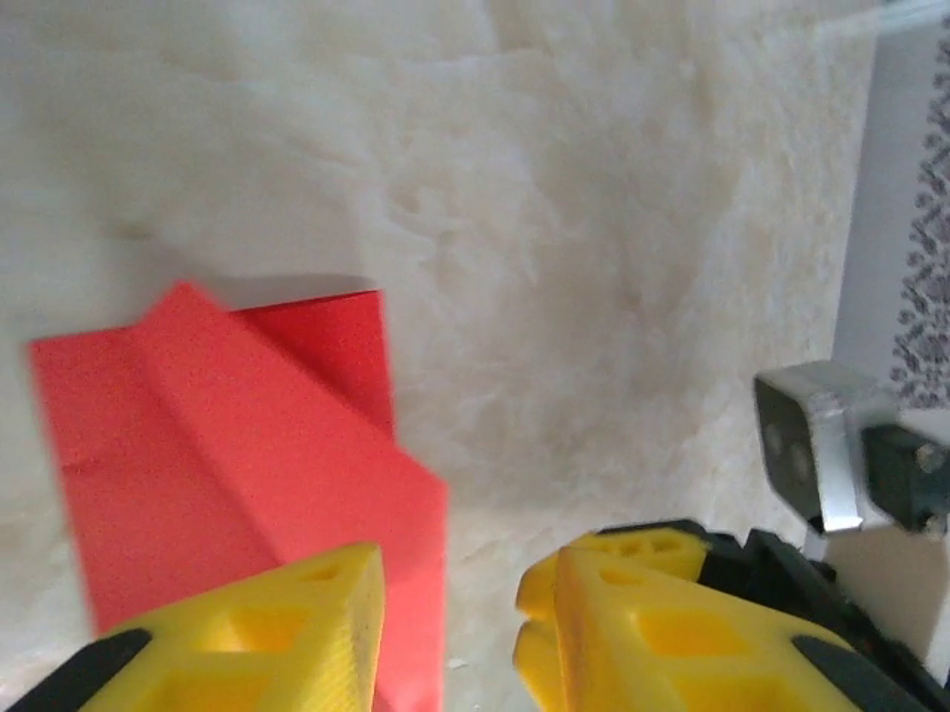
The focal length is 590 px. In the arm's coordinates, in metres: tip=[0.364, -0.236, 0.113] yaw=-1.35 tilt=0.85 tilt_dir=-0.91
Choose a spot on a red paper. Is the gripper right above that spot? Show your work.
Red paper: pixel (215, 466)
Spot straight below the gripper: (223, 455)
Gap right in the image ≈ -0.002 m
Gap up in the image ≈ -0.004 m
Image right, in the arm's axes = (cos(yaw), sin(yaw)) = (cos(-1.35), sin(-1.35)) = (0.219, -0.976)
Image up, in the arm's axes = (-sin(yaw), cos(yaw)) = (0.976, 0.219)
Move = gap right * image right + gap up * image up = -0.002 * (0.219, -0.976) + (-0.004) * (0.976, 0.219) = (-0.004, 0.001) m
Target = tip + move = (0.364, -0.236) + (-0.004, 0.001) = (0.360, -0.235) m
Length of the move = sqrt((-0.004)^2 + 0.001^2) = 0.004 m
Lined up (within 0.02 m)? 0.004 < 0.02, so yes
